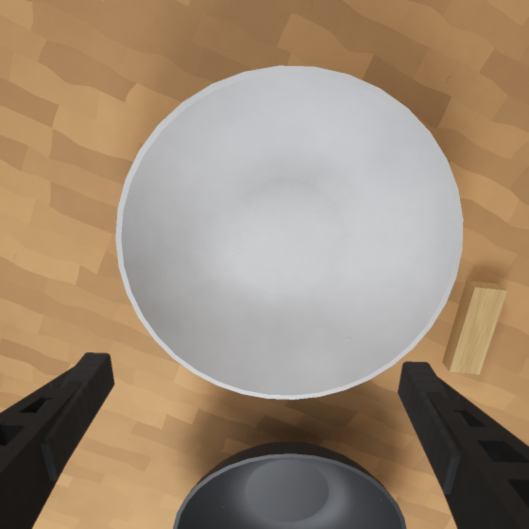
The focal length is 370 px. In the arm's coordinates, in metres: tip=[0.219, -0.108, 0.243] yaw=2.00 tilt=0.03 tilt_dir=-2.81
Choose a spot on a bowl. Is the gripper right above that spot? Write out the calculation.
Bowl: pixel (289, 232)
Going straight down, the gripper lands at: (265, 236)
Error right in the picture ≈ 0.016 m
Error up in the picture ≈ 0.003 m
Picture right, in the arm's axes = (cos(yaw), sin(yaw)) = (cos(2.00), sin(2.00)) = (-0.416, 0.909)
Picture up, in the arm's axes = (-sin(yaw), cos(yaw)) = (-0.909, -0.416)
Move = error right × picture right + error up × picture up = 0.016 × (-0.416, 0.909) + 0.003 × (-0.909, -0.416) = (-0.009, 0.013) m
Goal = tip + move = (0.219, -0.108) + (-0.009, 0.013) = (0.210, -0.095) m
Length of the move = √((-0.009)² + 0.013²) = 0.016 m
Lined up (within 0.02 m)? 0.016 < 0.02, so yes
